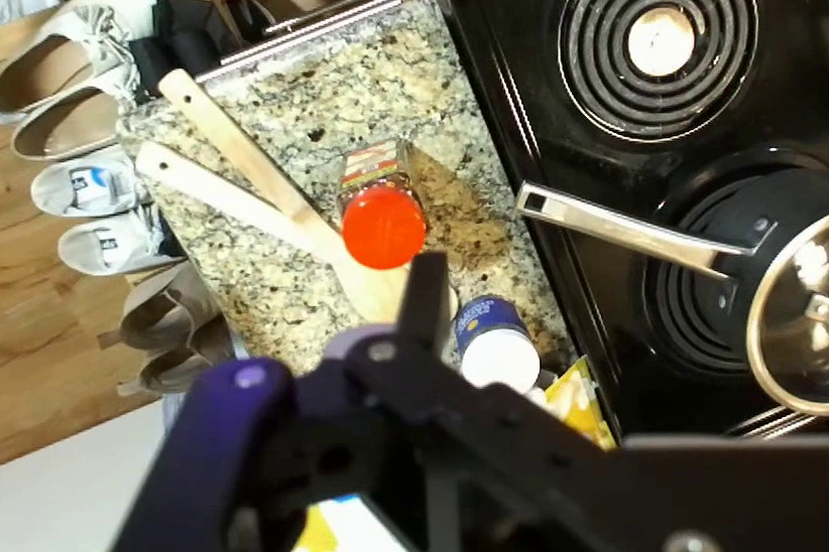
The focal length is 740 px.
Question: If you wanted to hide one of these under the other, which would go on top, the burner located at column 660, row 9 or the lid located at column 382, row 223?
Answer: The burner.

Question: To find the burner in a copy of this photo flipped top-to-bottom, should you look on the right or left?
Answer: Right.

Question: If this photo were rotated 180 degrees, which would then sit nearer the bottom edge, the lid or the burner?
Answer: The burner.

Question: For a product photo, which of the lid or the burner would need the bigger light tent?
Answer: The burner.

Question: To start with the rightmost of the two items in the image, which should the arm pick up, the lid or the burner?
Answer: The burner.

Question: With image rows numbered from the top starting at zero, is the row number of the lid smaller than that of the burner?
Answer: No.

